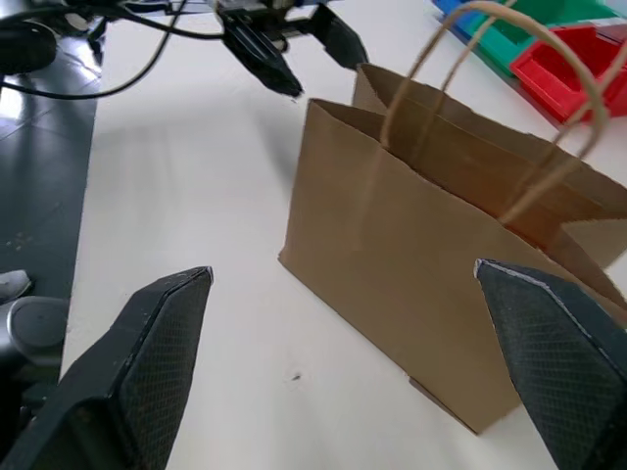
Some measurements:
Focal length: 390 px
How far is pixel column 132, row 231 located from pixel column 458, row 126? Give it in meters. 0.278 meters
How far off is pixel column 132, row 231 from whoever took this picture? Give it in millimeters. 342 millimeters
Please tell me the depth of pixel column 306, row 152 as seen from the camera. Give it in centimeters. 23.9 centimeters
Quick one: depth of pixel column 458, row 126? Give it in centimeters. 23.9 centimeters
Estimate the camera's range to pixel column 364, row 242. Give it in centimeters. 24.1 centimeters
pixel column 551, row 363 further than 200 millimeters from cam No
